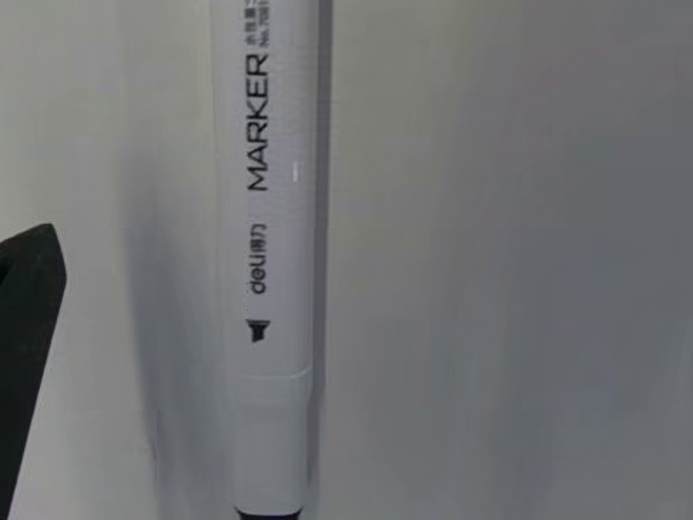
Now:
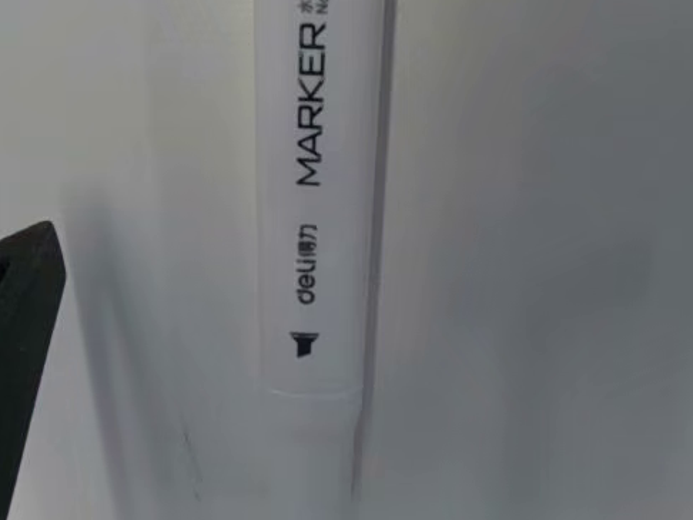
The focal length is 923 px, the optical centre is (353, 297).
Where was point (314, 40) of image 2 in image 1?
[258, 68]
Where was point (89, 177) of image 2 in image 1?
[74, 191]
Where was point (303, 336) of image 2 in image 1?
[256, 323]
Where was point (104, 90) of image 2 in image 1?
[88, 116]
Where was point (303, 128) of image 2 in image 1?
[251, 142]
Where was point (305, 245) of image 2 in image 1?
[256, 242]
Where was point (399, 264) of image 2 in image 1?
[344, 265]
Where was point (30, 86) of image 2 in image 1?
[25, 113]
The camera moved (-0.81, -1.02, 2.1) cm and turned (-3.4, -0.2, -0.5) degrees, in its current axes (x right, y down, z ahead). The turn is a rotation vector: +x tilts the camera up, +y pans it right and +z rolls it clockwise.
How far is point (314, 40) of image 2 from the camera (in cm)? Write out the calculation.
Match in image 1: (258, 68)
Lens distortion: small
Without the rotation = (258, 68) rotated by (3.4, 0.2, 0.5) degrees = (262, 8)
Disparity in x = 262 − 314 = -52 px
Pixels from centre = 262 − 353 = -91 px
Depth = (focal length × move right − pixels from centre × move ahead) ÷ disparity = (923 × (-0.81) − (-91) × 2.1) ÷ (-52) = (-747.63 − (-191.1)) ÷ (-52) = -556.53 ÷ (-52) = 10.7 cm
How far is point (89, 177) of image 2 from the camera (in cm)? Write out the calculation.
Match in image 1: (74, 191)
Lens distortion: small
Without the rotation = (74, 191) rotated by (3.4, 0.2, 0.5) degrees = (76, 133)
Disparity in y = 133 − 177 = -44 px
Pixels from centre = 133 − 297 = -164 px
Depth = (focal length × move down − pixels from centre × move ahead) ÷ disparity = (923 × (-1.02) − (-164) × 2.1) ÷ (-44) = (-941.46 − (-344.4)) ÷ (-44) = -597.06 ÷ (-44) = 13.6 cm
